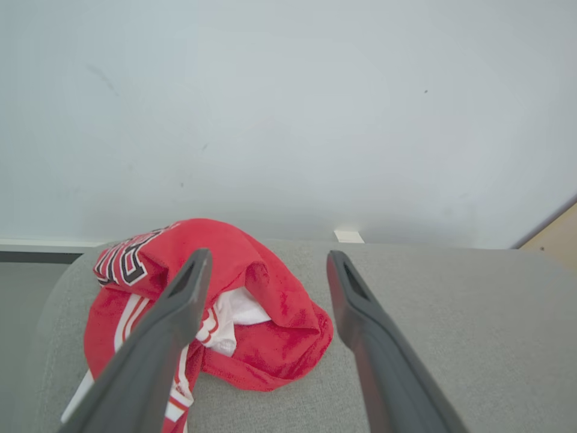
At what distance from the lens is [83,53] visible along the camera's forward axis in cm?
35.0

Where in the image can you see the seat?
(491, 337)

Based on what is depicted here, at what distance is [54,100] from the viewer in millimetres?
373

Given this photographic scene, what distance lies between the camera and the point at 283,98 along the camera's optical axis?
0.441m

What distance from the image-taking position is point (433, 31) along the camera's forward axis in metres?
0.428

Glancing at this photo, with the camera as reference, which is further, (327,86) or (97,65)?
(327,86)

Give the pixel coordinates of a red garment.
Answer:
(281, 343)

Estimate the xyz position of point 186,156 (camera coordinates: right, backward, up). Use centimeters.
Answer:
(-16.2, -46.7, 9.5)

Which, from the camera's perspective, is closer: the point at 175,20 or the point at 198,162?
the point at 175,20

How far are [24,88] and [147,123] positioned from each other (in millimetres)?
151

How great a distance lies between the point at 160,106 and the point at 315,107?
0.732 ft

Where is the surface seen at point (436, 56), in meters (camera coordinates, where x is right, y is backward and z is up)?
(0.217, -0.453, 0.234)

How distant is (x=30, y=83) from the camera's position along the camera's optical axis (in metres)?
0.356

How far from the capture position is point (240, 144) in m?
0.473

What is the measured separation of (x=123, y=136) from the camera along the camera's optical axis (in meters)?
0.422

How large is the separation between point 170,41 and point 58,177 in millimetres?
275

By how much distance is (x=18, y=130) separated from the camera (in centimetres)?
38.5

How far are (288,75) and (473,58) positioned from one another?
0.288 metres

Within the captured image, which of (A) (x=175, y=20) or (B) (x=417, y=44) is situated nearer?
(A) (x=175, y=20)
